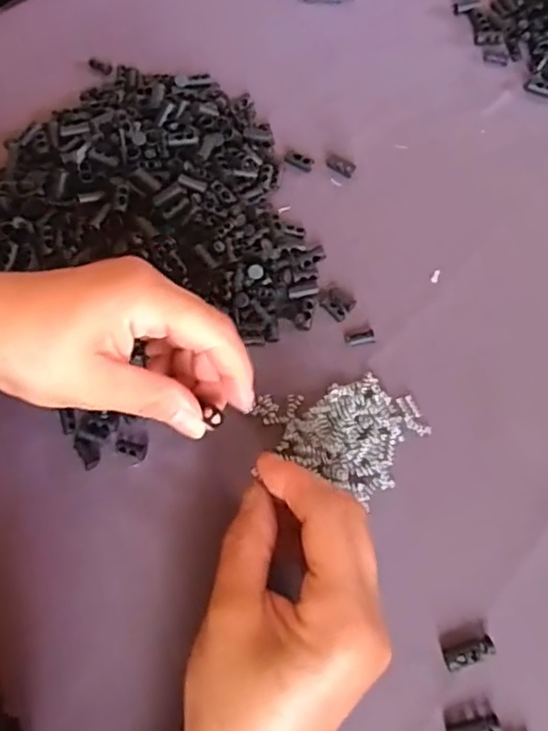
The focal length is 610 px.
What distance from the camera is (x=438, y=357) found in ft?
1.193

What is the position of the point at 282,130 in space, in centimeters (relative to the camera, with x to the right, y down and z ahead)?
(0.6, -15.8, 38.4)

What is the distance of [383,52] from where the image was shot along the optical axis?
40.5 centimetres

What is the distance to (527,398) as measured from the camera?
36.3 centimetres

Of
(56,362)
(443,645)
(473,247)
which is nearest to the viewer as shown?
(56,362)

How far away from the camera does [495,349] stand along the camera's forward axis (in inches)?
14.43

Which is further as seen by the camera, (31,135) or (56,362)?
(31,135)

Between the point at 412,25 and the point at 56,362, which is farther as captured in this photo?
the point at 412,25

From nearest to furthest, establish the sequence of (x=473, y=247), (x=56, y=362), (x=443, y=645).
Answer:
(x=56, y=362) → (x=443, y=645) → (x=473, y=247)

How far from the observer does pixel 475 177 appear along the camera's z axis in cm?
38.6

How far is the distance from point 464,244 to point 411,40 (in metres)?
0.162

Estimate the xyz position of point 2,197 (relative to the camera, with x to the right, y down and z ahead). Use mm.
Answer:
(-164, -103, 352)

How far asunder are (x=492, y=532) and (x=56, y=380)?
237mm

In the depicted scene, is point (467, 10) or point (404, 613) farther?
point (467, 10)

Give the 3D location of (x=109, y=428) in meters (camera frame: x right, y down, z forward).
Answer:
(-0.090, 0.031, 0.345)

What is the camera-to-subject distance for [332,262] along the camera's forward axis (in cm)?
36.9

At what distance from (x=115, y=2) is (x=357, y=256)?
262 mm

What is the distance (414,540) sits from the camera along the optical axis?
1.138 feet

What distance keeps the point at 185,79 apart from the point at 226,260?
0.138 m

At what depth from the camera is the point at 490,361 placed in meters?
0.366

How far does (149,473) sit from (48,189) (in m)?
0.177

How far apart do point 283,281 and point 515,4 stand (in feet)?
0.915

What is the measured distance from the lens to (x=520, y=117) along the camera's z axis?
39.8 cm
